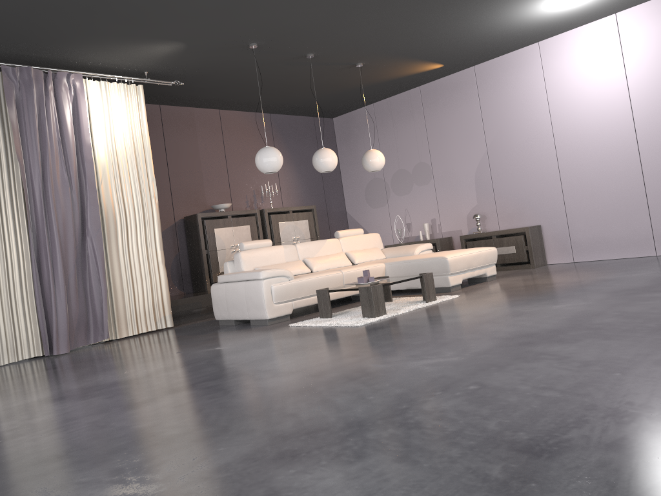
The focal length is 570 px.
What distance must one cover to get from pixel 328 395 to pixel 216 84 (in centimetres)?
579

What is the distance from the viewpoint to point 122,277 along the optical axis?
6.25 meters

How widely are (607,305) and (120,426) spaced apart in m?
3.18

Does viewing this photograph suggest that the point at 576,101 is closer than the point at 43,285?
No

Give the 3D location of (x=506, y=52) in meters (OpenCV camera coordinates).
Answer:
(2.46, -2.33, 7.99)

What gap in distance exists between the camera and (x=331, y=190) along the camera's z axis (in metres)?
10.3

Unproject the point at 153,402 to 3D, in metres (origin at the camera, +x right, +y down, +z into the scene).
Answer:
(-0.92, 0.94, 2.95)

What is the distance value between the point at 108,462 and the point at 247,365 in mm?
1523

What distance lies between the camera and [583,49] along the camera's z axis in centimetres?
731

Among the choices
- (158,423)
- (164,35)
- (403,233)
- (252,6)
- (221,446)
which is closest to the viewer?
(221,446)

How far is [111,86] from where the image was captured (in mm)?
6442

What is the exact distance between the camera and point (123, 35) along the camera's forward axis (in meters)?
5.60

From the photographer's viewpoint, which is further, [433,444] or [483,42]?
[483,42]

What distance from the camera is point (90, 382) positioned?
380 centimetres

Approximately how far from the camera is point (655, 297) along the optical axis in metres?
3.98

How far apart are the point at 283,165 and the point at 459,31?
12.6 ft

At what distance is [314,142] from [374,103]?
1263mm

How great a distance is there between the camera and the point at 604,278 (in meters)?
5.42

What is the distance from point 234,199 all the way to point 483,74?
13.6 ft

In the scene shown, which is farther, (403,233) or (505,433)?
(403,233)

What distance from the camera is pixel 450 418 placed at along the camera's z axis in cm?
205

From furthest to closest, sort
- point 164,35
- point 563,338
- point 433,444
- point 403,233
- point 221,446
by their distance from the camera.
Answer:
point 403,233 → point 164,35 → point 563,338 → point 221,446 → point 433,444

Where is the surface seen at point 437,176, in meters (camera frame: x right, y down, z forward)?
(1.69, -0.68, 9.01)
